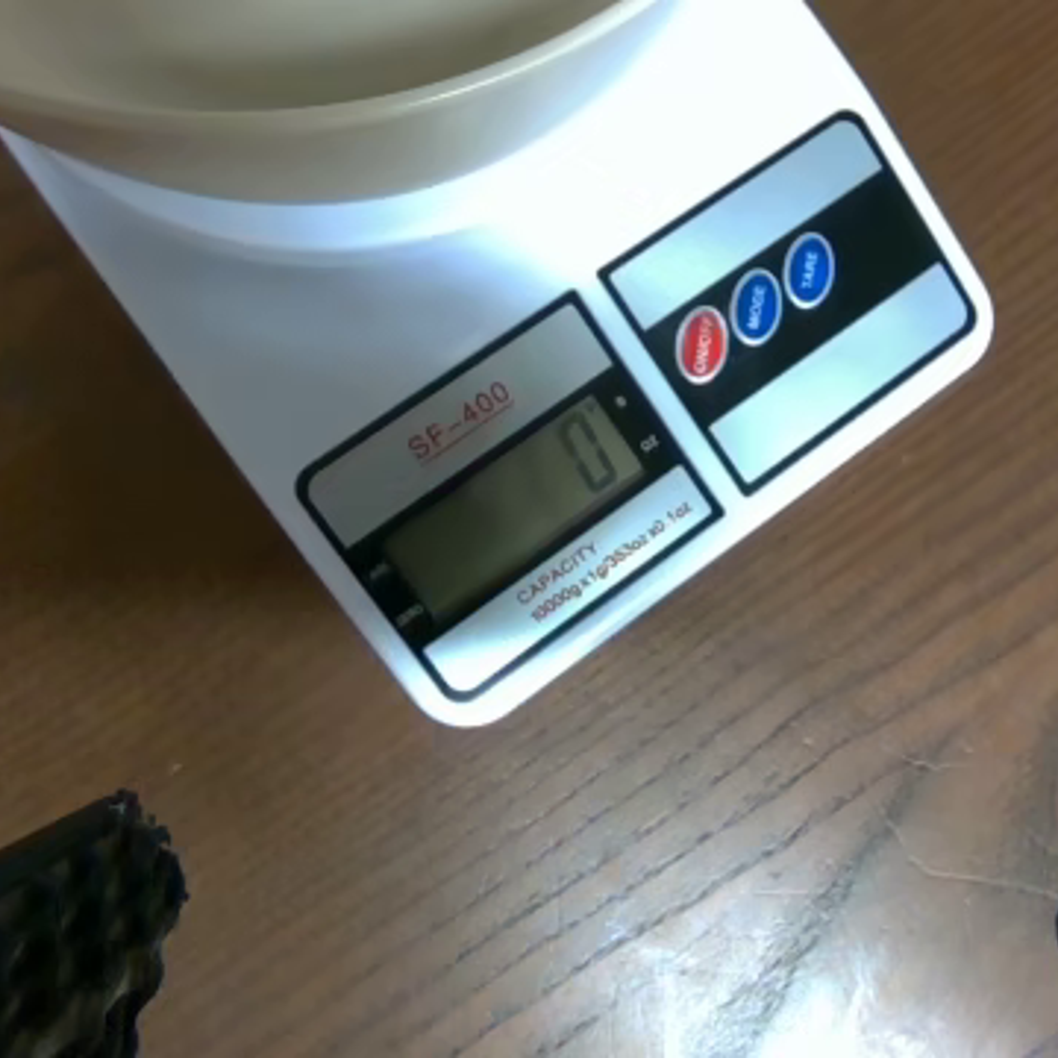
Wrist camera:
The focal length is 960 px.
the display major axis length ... 2 inches
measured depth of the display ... 7 inches
